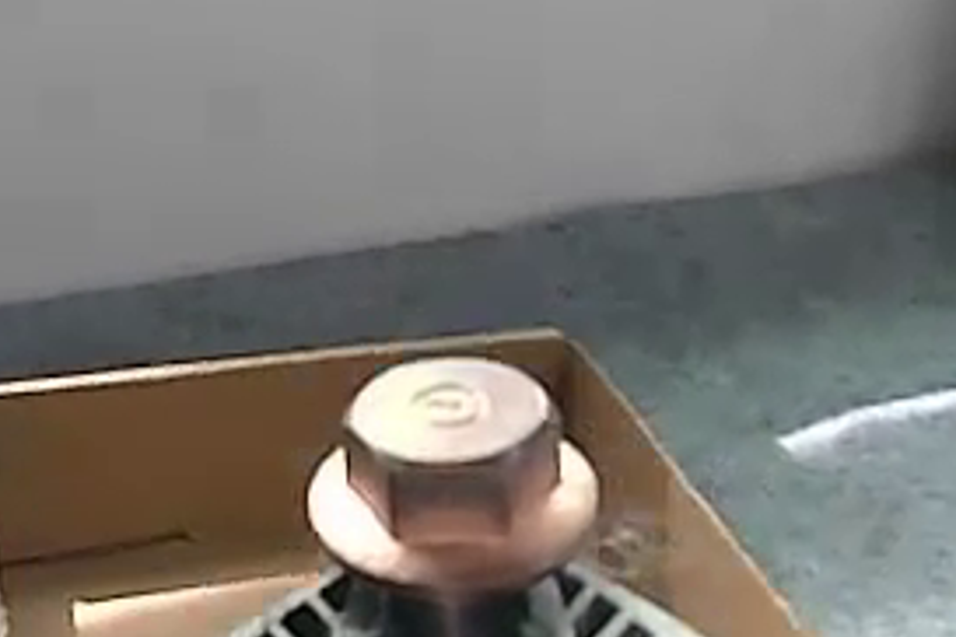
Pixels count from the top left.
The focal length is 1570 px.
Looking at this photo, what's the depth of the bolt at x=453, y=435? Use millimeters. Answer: About 114mm.
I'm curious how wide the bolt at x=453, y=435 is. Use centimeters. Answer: About 1.6cm.
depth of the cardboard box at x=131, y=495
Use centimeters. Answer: About 39.3cm.
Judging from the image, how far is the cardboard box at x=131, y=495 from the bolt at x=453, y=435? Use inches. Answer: About 11.6in.
